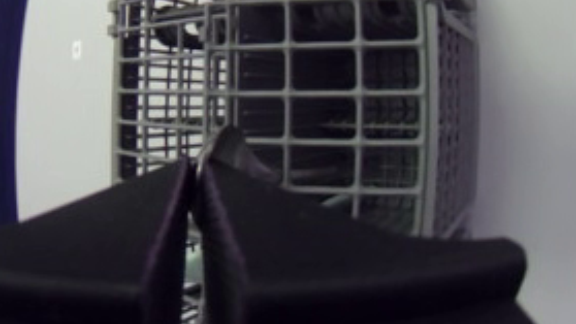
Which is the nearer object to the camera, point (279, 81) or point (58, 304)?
point (58, 304)

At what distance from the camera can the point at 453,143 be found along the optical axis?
169 millimetres

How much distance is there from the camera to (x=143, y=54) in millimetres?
202

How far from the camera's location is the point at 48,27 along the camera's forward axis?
446mm

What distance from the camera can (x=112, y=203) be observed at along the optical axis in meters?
0.073

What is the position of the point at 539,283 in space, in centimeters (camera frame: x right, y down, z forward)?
(13.9, 7.4, 22.7)

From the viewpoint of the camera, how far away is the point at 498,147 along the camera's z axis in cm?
23.4

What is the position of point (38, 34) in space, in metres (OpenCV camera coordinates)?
(-0.281, -0.137, 0.460)

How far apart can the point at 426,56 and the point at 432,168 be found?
0.108ft

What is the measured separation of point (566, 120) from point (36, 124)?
0.500 metres

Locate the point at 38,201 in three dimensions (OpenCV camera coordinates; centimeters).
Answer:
(-27.9, 5.7, 48.3)

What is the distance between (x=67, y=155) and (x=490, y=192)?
1.276ft

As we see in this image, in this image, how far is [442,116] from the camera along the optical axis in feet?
0.493

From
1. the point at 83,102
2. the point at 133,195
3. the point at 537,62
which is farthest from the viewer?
the point at 83,102

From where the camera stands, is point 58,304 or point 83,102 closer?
point 58,304

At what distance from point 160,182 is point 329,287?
53 mm

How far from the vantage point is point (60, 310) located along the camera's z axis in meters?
0.038

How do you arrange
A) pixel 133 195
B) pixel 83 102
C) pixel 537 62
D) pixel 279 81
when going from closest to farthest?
pixel 133 195 < pixel 279 81 < pixel 537 62 < pixel 83 102

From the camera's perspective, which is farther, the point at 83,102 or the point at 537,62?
the point at 83,102

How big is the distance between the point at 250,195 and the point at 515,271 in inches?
1.84

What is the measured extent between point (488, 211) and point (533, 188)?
1.09 inches

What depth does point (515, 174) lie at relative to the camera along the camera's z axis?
0.755 ft

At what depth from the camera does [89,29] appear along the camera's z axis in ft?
1.323
